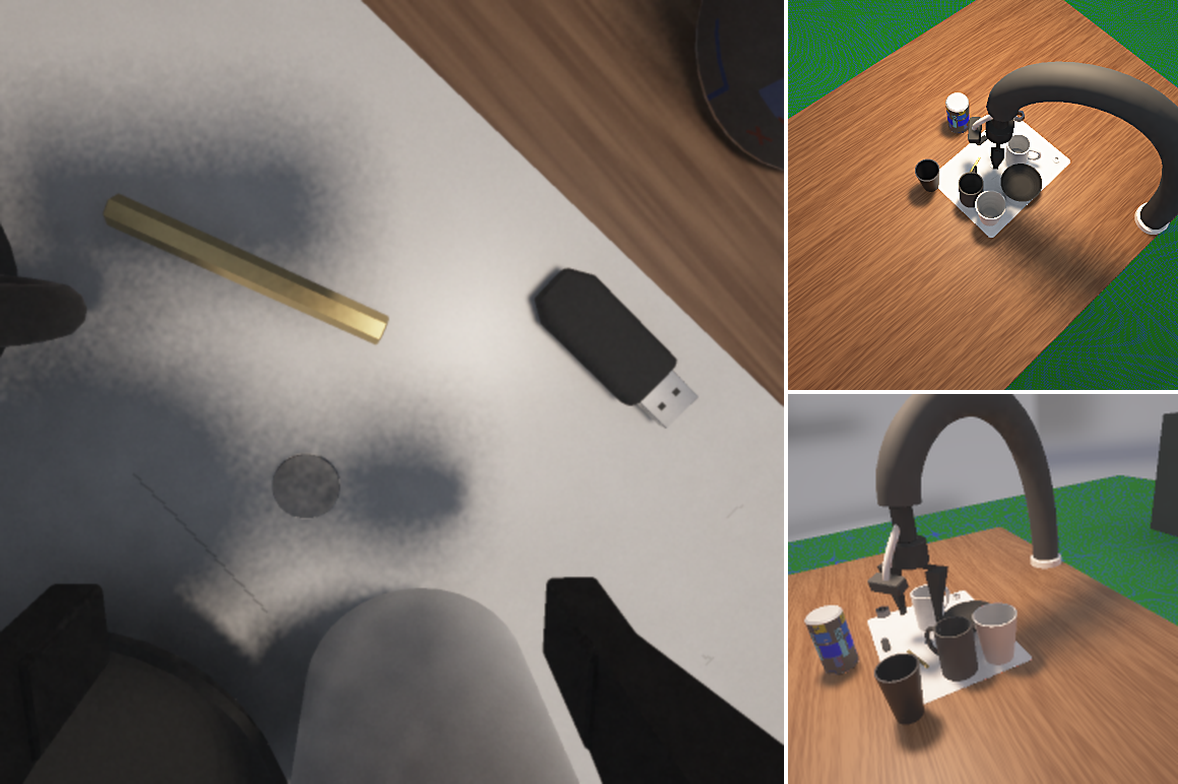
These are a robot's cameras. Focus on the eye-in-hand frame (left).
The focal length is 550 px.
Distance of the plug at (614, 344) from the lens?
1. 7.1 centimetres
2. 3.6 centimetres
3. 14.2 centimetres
3
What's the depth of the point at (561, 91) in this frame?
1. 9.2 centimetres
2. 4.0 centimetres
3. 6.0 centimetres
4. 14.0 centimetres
4
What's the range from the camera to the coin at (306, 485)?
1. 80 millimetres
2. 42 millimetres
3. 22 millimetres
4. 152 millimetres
4
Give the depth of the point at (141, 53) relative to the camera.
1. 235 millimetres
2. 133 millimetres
2
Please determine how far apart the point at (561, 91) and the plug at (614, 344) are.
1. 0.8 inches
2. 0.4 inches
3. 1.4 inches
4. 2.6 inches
4
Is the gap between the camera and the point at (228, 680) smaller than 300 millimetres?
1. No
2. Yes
2
